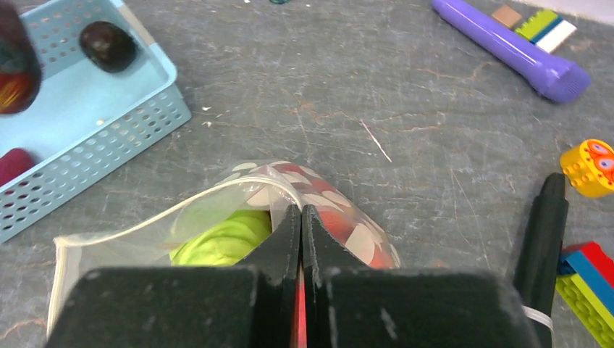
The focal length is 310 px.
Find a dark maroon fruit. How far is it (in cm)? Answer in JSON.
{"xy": [107, 43], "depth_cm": 40.3}
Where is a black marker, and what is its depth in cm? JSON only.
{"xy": [540, 251], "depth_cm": 32.2}
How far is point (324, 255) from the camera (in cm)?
8.6
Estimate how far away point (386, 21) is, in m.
0.472
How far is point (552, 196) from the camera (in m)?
0.345
